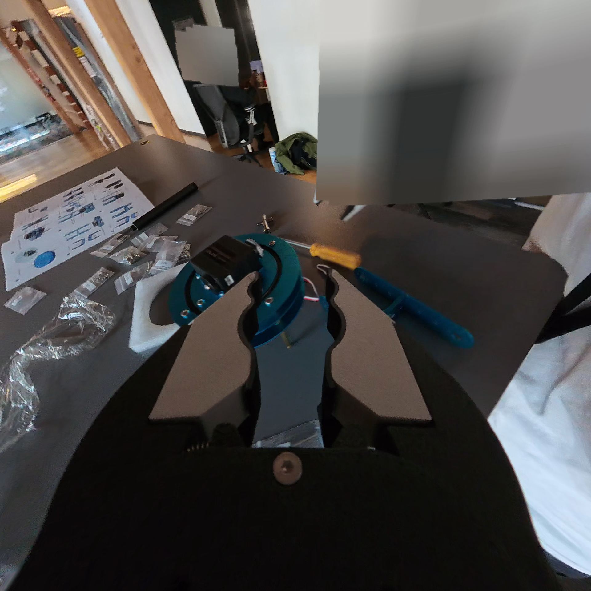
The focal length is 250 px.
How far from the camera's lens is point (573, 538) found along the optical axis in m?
0.21

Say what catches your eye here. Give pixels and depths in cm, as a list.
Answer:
- blue round assembly (278,290): 20.0 cm
- dark table (432,271): 27.4 cm

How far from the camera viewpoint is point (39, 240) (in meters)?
0.50

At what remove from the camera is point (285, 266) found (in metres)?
0.21

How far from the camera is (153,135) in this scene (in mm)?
909

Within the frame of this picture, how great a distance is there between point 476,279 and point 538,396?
0.11 m

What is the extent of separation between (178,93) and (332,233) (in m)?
5.84

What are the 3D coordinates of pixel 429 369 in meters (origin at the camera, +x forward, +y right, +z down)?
(0.075, 0.041, 0.022)

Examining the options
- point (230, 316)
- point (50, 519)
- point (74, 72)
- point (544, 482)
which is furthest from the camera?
point (74, 72)

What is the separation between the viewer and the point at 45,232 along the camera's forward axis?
0.52m

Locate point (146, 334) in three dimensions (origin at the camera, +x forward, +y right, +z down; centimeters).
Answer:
(28.0, -16.8, 4.4)

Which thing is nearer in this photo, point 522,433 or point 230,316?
point 230,316

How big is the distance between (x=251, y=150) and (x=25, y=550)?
4.01 m

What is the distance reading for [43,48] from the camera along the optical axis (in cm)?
435.4

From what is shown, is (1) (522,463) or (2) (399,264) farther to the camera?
(2) (399,264)

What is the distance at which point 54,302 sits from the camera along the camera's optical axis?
380 millimetres

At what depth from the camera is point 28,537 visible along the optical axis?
19.0 centimetres

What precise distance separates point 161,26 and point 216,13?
0.91m
